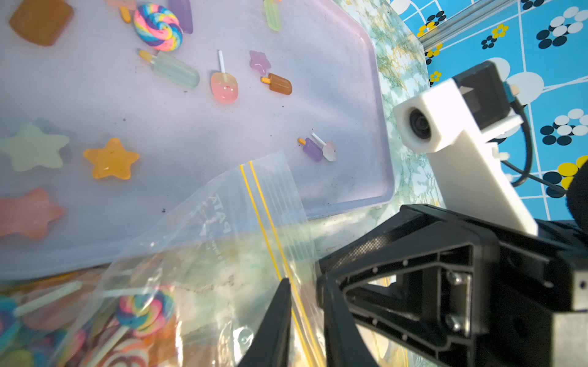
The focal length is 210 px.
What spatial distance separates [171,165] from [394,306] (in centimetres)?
16.6

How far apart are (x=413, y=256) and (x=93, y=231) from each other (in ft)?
0.551

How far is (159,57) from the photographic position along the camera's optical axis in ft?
0.460

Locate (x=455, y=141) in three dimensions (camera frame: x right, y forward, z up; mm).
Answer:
(82, 112, 16)

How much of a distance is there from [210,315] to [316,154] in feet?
0.534

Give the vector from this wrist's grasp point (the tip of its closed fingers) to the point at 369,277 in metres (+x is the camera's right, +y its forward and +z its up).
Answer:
(0.034, 0.013, -0.002)

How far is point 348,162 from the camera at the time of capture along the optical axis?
0.272 meters

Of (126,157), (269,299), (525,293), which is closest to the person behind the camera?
(525,293)

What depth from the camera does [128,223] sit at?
4.71 inches

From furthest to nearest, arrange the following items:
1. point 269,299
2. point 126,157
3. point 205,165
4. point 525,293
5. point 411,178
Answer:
1. point 411,178
2. point 269,299
3. point 205,165
4. point 126,157
5. point 525,293

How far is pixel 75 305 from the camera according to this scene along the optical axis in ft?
0.304

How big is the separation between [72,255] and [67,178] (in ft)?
0.120

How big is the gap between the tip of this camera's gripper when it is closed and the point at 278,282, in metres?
0.099

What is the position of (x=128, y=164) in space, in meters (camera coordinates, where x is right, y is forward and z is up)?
(-0.105, 0.123, 0.005)

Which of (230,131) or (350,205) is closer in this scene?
(230,131)

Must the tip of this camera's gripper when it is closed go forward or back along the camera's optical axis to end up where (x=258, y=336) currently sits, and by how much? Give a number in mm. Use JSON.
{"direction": "back", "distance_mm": 32}

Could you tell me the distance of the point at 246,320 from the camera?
0.525 ft

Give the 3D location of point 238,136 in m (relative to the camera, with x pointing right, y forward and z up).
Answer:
(-0.055, 0.173, 0.028)

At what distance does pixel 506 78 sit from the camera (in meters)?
0.540

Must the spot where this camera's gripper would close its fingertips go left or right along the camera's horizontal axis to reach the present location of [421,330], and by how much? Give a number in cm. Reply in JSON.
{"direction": "right", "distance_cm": 6.2}

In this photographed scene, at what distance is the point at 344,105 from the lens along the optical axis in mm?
285

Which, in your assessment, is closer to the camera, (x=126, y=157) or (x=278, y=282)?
(x=126, y=157)

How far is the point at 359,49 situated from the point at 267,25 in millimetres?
190

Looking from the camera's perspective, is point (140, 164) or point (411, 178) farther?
point (411, 178)

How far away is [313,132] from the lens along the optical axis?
235mm

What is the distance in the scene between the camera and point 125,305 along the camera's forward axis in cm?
10.4

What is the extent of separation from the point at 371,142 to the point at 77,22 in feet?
1.024
